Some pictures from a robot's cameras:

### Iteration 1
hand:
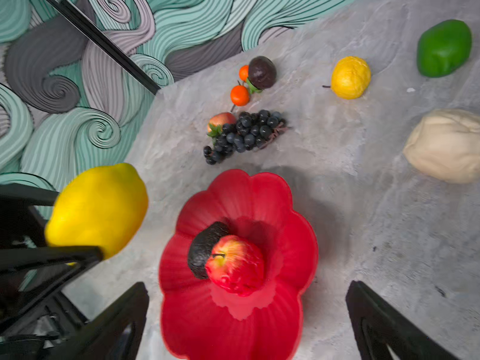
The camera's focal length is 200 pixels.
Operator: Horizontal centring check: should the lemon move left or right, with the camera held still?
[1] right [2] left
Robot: 1
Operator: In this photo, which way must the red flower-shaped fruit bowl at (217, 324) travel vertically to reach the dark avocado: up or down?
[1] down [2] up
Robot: 2

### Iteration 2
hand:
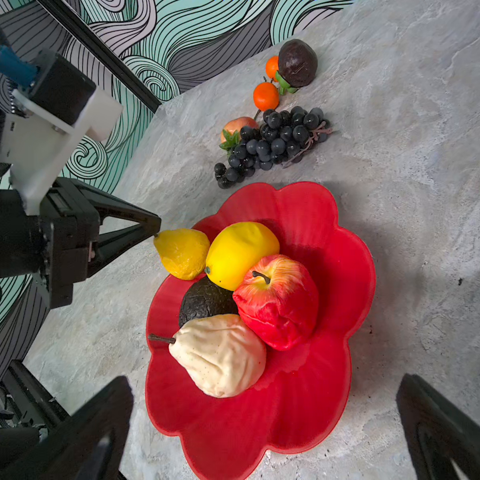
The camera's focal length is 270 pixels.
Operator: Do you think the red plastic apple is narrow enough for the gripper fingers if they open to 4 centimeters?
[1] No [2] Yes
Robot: 1
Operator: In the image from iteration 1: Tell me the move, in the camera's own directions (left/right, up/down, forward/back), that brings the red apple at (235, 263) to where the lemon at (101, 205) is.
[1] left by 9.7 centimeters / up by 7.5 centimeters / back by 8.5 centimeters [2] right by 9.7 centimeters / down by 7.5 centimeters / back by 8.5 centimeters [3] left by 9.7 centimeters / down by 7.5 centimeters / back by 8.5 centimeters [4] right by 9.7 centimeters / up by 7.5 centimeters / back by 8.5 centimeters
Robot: 1
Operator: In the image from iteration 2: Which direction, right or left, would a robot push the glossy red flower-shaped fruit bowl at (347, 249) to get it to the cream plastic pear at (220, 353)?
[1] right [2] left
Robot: 2

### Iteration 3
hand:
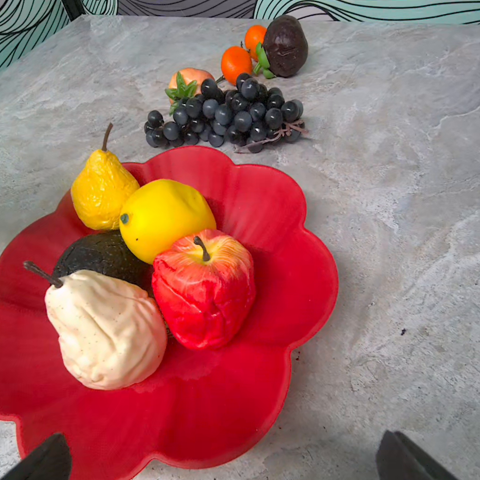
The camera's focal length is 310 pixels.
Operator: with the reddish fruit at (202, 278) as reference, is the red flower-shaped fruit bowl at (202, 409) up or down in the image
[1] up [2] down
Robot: 2
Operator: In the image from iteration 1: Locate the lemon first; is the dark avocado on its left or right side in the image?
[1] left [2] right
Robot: 2
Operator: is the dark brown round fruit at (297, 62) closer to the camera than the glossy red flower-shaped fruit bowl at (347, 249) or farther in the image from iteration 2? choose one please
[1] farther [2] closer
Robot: 1
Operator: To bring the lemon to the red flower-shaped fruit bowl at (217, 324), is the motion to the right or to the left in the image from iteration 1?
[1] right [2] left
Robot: 1
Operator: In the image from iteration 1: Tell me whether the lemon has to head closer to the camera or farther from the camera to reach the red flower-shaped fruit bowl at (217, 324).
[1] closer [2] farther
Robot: 2
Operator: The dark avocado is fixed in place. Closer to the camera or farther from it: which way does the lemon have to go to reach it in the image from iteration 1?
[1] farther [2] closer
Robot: 1
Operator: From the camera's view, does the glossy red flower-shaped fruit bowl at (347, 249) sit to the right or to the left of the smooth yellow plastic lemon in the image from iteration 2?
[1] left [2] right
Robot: 2
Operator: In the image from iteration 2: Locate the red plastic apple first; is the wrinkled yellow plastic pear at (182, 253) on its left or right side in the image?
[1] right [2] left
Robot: 2
